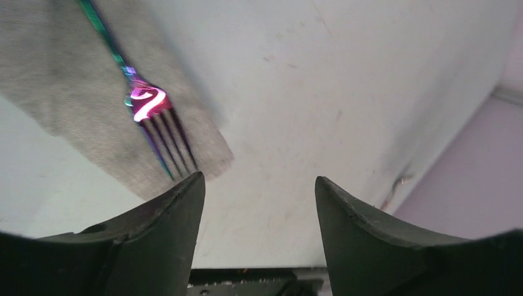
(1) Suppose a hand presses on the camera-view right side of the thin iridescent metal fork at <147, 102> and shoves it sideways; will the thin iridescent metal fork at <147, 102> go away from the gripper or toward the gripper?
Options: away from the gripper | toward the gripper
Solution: away from the gripper
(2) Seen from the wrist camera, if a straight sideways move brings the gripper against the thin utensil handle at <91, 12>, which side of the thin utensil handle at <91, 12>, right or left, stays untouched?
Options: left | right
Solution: left
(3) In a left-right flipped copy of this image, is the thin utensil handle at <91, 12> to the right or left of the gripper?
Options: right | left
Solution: right
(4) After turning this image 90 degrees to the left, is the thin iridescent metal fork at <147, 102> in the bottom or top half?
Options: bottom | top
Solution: bottom
